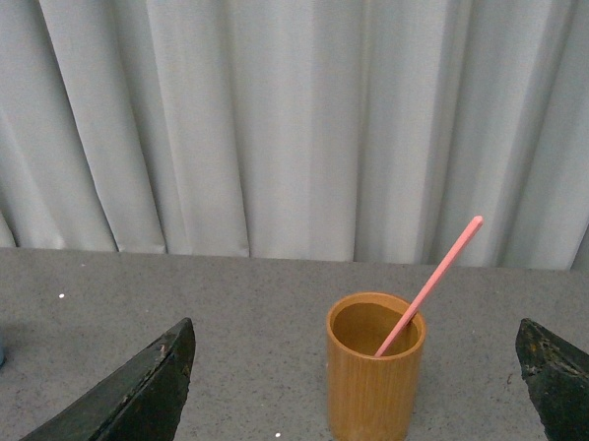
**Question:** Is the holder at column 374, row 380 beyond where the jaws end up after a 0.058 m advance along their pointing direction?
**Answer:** yes

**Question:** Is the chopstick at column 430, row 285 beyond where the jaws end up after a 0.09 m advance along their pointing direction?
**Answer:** yes

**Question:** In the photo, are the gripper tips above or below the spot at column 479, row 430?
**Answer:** above

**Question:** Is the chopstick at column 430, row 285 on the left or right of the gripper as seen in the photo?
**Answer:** right

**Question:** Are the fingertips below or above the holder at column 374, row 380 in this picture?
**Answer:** above

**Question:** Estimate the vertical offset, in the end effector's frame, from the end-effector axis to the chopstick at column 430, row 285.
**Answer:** down: 0.119 m

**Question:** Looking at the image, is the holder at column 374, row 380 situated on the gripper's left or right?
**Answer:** right

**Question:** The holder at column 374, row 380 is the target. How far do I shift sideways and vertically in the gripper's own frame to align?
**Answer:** right: 0.038 m, down: 0.178 m

